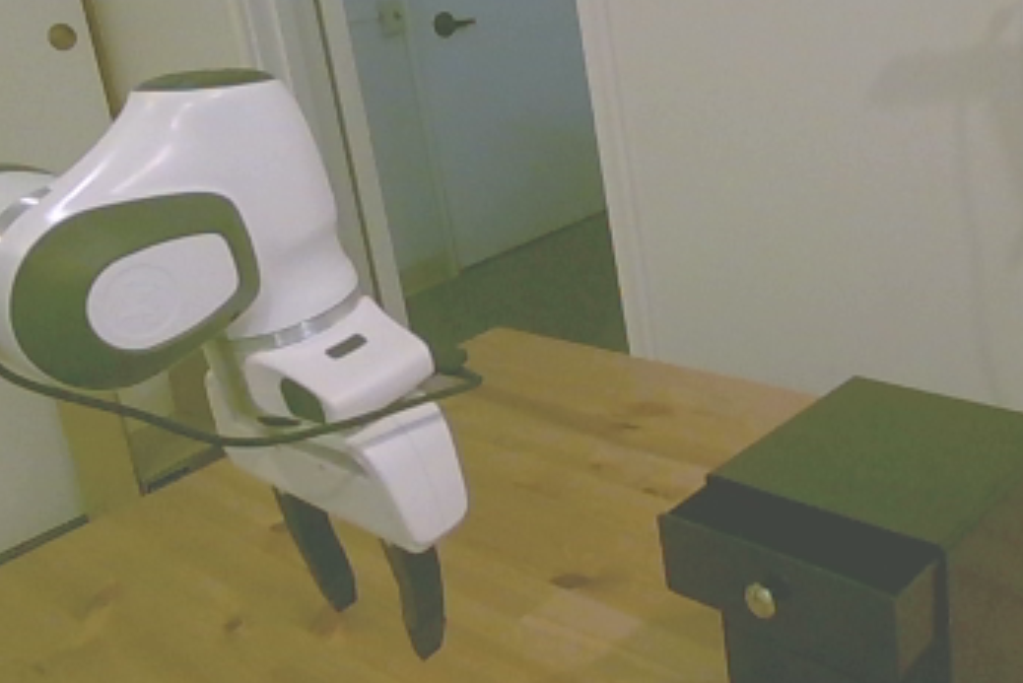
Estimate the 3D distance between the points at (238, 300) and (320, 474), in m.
0.14
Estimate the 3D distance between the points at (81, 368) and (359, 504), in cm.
17.0
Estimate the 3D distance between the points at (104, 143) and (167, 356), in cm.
10.7
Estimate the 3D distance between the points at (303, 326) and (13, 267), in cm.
13.9
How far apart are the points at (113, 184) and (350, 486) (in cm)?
20.3
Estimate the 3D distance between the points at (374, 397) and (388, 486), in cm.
4.6
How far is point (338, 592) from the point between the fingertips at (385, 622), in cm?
4.1
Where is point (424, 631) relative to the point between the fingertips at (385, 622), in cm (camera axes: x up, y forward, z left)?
1.0, -4.2, -3.2
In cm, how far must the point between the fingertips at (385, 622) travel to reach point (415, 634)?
5.6
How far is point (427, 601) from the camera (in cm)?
66.2
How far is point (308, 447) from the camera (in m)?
0.64
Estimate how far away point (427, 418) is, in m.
0.60
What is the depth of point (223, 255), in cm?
54.8
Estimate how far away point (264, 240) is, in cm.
58.0
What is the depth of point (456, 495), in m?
0.61
